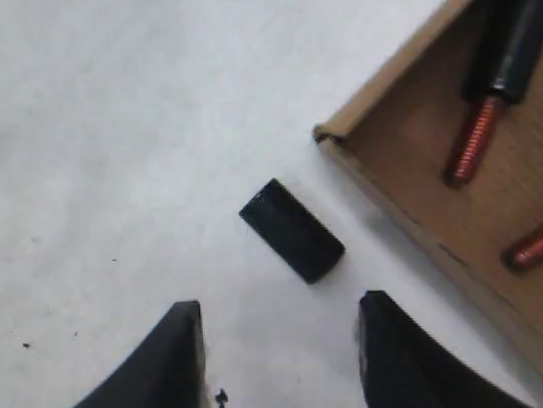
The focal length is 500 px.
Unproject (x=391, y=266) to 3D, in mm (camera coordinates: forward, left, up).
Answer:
(153, -37, -19)

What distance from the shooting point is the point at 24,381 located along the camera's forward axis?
155mm

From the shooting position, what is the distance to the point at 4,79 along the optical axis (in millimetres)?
145

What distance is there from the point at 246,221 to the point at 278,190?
1.4 centimetres

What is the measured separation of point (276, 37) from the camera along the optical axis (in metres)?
0.14

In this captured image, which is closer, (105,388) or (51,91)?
(105,388)

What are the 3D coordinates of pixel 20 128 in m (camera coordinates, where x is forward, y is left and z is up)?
(0.147, 0.074, 0.022)

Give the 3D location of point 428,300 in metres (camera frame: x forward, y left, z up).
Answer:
(0.155, -0.048, -0.029)

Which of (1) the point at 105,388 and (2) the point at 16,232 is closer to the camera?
(1) the point at 105,388

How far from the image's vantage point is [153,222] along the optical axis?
0.15 meters

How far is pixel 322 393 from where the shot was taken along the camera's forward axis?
15.8cm

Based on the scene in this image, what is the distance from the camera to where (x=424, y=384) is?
81 millimetres

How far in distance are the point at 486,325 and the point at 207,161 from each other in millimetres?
101

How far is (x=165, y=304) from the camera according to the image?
156mm

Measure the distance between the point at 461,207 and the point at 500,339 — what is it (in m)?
0.04

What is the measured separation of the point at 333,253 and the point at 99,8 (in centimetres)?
9.9

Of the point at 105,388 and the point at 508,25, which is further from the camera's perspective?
the point at 508,25

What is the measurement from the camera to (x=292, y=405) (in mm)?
158

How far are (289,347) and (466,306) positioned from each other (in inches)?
2.25

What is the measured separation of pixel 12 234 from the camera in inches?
5.98

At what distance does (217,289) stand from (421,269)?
0.207 ft
